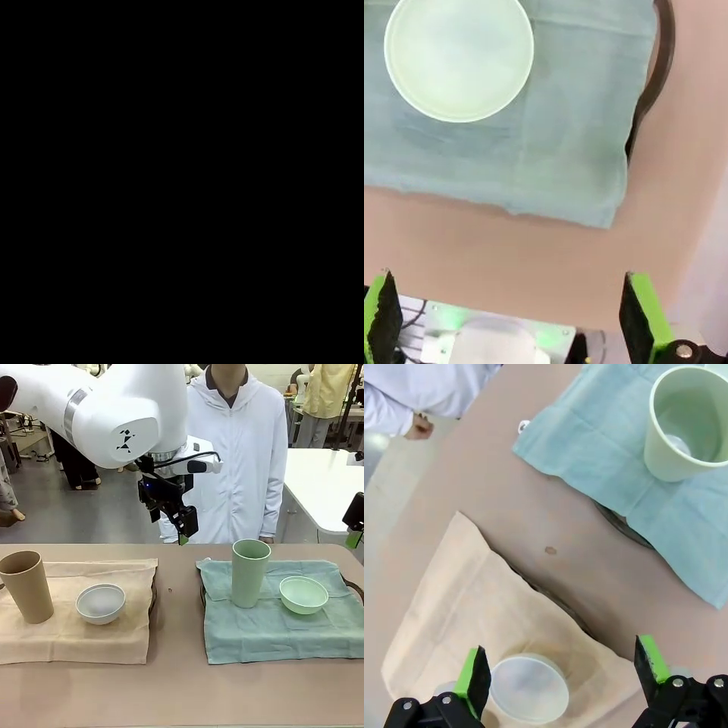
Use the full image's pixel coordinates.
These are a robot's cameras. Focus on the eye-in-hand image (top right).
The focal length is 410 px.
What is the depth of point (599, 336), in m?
1.497
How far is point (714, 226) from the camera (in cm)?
133.4
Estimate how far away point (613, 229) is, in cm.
39.6
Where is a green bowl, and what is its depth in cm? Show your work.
Location: (459, 46)
Edges: (392, 80), (526, 13)
Apparent size = √((526 - 392)² + (80 - 13)²) = 150 px
True size ≈ 11.7 cm
Distance = focal length · true size / apparent size = 410 · 11.7 / 150 = 32.0 cm
